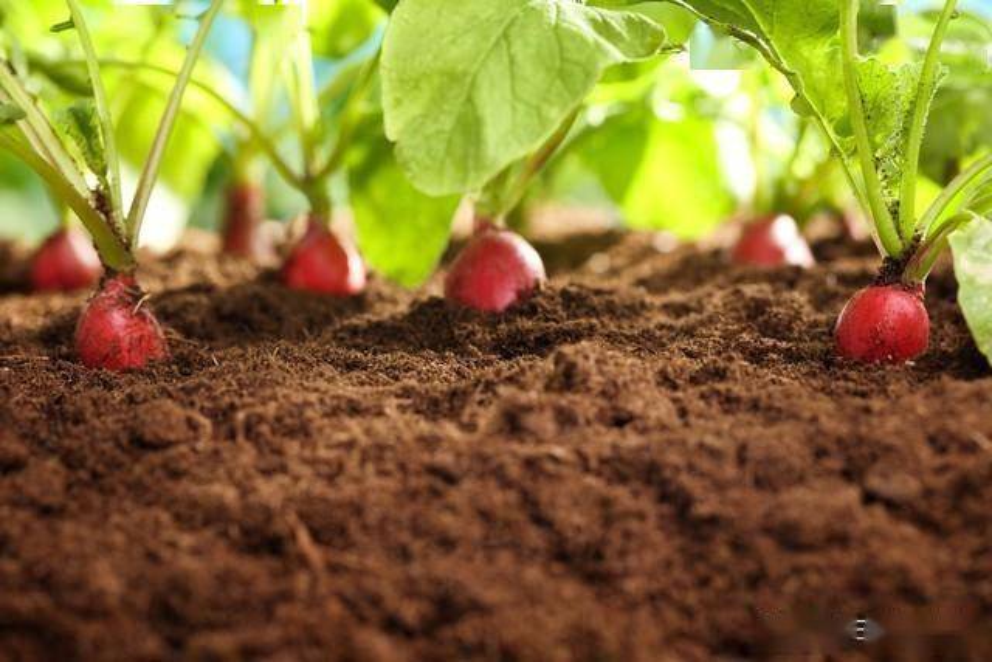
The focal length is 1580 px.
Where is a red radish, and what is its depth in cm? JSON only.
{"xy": [495, 272], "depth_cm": 42.9}
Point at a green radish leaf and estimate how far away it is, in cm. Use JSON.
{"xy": [397, 219], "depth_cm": 49.2}
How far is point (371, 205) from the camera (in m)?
0.502
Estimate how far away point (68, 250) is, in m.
0.523
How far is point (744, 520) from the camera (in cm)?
32.2
